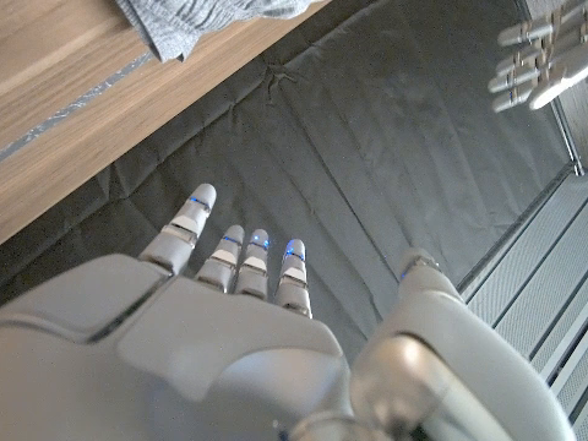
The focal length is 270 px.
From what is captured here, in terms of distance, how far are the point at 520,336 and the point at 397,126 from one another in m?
0.675

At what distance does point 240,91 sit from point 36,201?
0.408 meters

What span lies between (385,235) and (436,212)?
19.3cm

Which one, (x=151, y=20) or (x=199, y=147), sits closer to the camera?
(x=151, y=20)

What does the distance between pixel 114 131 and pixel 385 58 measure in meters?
0.661

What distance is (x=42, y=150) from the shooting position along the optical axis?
0.968 feet

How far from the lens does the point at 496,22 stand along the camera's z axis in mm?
870

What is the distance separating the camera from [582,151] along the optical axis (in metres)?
1.043

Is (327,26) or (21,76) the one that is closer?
(21,76)

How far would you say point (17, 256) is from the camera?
44.5cm

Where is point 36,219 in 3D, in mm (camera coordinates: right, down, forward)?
(-458, -1, 453)

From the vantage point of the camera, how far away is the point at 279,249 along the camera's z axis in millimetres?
625

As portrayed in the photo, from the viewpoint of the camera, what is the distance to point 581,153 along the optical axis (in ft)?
3.426

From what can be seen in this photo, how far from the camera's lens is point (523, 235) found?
0.920m

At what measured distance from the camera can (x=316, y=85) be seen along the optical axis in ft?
2.141

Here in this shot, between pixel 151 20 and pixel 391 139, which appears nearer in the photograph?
pixel 151 20

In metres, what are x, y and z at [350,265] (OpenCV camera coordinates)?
(0.145, 0.107, 0.706)
